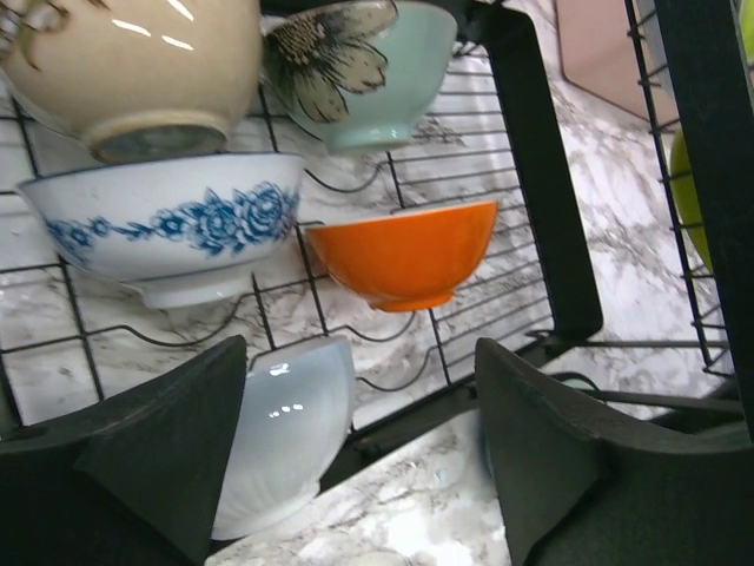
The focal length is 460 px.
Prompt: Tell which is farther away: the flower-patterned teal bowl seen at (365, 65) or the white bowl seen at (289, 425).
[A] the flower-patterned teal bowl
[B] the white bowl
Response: [A] the flower-patterned teal bowl

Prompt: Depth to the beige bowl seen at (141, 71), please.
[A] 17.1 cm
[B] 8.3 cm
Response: [A] 17.1 cm

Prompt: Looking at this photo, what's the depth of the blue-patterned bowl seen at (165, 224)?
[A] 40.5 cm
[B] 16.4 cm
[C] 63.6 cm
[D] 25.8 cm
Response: [B] 16.4 cm

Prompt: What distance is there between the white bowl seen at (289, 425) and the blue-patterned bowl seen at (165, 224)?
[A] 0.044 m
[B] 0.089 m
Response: [B] 0.089 m

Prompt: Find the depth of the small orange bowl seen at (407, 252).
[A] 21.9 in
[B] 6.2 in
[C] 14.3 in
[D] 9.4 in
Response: [D] 9.4 in

